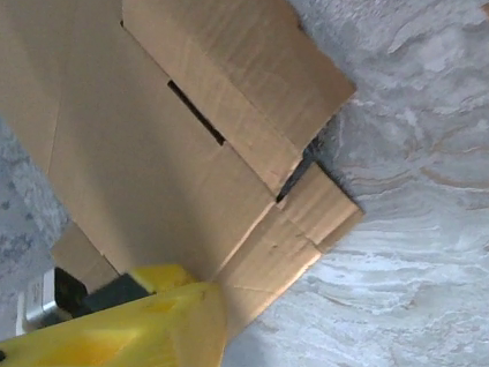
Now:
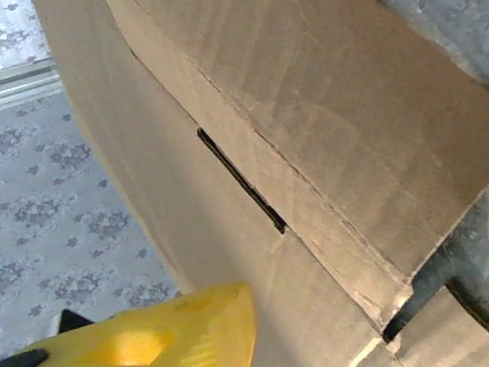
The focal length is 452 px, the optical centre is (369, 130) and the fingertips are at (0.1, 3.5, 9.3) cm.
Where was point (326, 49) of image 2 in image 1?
[278, 49]
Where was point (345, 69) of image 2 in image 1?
[285, 59]
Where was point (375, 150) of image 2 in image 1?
[294, 94]
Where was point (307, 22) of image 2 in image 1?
[270, 36]
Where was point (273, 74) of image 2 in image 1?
[248, 55]
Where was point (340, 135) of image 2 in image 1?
[279, 86]
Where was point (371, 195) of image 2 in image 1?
[290, 113]
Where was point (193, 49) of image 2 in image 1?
[199, 36]
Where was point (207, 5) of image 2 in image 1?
[214, 16]
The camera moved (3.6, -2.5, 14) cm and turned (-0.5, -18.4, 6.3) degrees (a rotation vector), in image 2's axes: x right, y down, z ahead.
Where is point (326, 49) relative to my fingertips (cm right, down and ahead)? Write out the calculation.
Same point in image 1: (278, 49)
Lens distortion: small
Corrected for the turn = (278, 49) rotated by (0.5, 18.4, -6.3) degrees = (416, 49)
Shift in x = 416 − 326 = 90 px
Pixels from centre = 416 − 369 = 47 px
Depth = (focal length × move right − pixels from centre × move ahead) ÷ shift = (452 × 3.6 − 47 × 14) ÷ 90 = (1627.2 − 658) ÷ 90 = 969.2 ÷ 90 = 10.8 cm
Right of the camera = (x − centre x) × depth ÷ focal length = (326 − 369) × 10.8 ÷ 452 = -1.0 cm
Down from the camera = (y − centre y) × depth ÷ focal length = (49 − 130) × 10.8 ÷ 452 = -1.9 cm
From the fingertips = (right, down, depth) − fingertips = (-1.0, -1.9, 10.8) − (0.1, 3.5, 9.3) = (-1.1, -5.4, 1.5) cm
Is that point where the fingertips would close? no
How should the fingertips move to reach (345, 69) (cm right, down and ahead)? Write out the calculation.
Same point in image 1: (285, 59)
Lens distortion: small
Corrected for the turn = (285, 59) rotated by (0.5, 18.4, -6.3) degrees = (424, 57)
Shift in x = 424 − 345 = 79 px
Pixels from centre = 424 − 369 = 55 px
Depth = (focal length × move right − pixels from centre × move ahead) ÷ shift = (452 × 3.6 − 55 × 14) ÷ 79 = (1627.2 − 770) ÷ 79 = 857.2 ÷ 79 = 10.9 cm
Right of the camera = (x − centre x) × depth ÷ focal length = (345 − 369) × 10.9 ÷ 452 = -0.6 cm
Down from the camera = (y − centre y) × depth ÷ focal length = (69 − 130) × 10.9 ÷ 452 = -1.5 cm
From the fingertips = (right, down, depth) − fingertips = (-0.6, -1.5, 10.9) − (0.1, 3.5, 9.3) = (-0.7, -5.0, 1.6) cm
Is that point where the fingertips would close? no
